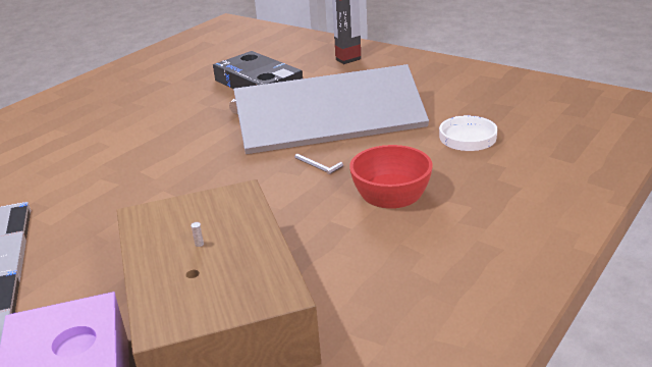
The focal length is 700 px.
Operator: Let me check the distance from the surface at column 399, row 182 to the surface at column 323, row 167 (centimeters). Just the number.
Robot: 7
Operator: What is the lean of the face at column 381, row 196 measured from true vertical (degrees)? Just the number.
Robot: 17
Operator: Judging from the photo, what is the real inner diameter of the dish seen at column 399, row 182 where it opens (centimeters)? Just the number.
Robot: 6
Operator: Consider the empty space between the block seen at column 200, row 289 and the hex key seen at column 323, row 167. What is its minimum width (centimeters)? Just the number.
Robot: 9
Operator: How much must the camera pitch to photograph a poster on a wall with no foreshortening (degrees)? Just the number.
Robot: 31
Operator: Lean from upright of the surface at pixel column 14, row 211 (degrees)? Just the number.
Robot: 90
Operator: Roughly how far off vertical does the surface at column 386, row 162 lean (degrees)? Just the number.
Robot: 19
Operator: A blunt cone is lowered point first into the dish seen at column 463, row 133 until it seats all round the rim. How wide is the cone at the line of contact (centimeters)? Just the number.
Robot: 5
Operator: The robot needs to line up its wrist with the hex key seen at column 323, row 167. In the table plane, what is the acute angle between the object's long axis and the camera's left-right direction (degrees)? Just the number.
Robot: 45
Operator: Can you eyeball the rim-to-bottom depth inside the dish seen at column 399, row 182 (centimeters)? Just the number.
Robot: 2
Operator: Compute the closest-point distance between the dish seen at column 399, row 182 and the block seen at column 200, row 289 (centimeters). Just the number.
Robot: 8
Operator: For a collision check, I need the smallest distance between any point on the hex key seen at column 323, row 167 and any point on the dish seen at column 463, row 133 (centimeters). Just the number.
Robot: 10
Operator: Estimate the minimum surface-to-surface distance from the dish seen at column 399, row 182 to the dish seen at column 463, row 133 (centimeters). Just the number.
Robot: 6
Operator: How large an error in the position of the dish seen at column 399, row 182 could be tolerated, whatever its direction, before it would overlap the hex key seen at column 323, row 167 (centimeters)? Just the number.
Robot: 3
